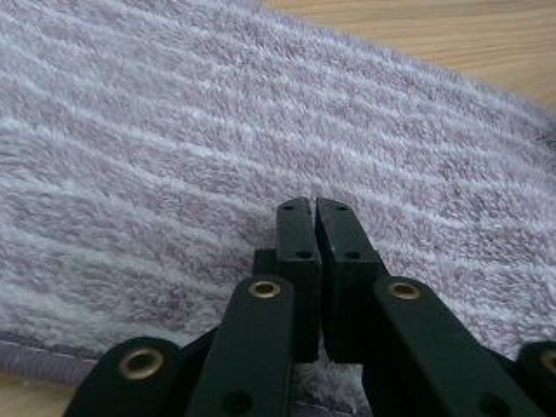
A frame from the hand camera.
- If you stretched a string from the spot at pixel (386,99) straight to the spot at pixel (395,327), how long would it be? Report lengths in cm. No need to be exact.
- Approx. 12 centimetres.
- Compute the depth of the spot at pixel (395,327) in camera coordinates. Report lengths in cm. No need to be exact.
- Approx. 6 centimetres.
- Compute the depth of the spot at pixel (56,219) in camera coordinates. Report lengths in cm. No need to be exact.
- Approx. 9 centimetres.
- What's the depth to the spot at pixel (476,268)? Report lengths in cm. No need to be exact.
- Approx. 12 centimetres.
